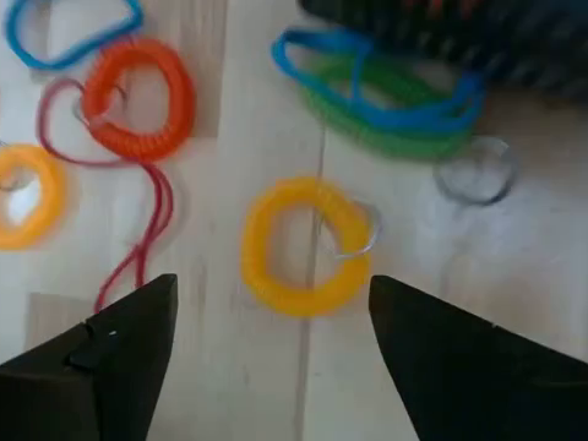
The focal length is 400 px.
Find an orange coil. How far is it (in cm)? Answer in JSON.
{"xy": [142, 147], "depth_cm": 16.9}
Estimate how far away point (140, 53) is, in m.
0.17
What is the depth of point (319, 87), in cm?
14.5
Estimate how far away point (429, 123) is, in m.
0.14
